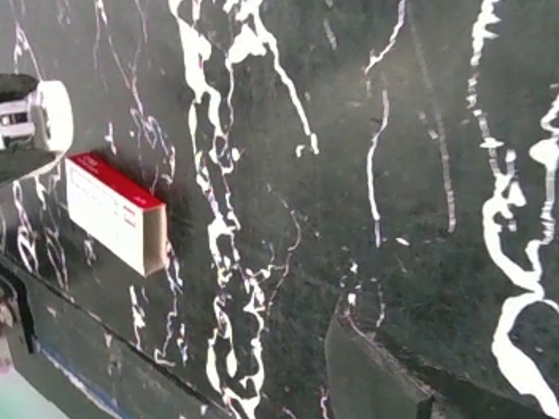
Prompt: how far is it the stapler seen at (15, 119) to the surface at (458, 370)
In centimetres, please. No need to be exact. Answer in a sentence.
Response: The distance separating the stapler seen at (15, 119) and the surface at (458, 370) is roughly 18 centimetres.

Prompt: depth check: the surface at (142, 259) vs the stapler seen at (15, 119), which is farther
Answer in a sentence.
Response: Comparing the stapler seen at (15, 119) and the surface at (142, 259), the more distant object is the surface at (142, 259).

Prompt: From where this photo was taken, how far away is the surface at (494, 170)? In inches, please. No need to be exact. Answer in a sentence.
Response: From where the picture was taken, the surface at (494, 170) is about 8 inches away.

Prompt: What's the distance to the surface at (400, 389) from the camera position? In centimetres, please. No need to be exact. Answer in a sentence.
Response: Measured from the camera, the surface at (400, 389) is 10 centimetres away.

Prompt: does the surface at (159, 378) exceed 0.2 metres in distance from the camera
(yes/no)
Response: yes

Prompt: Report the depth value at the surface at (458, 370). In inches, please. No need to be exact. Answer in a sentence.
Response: The distance between the lens and the surface at (458, 370) is 9 inches.

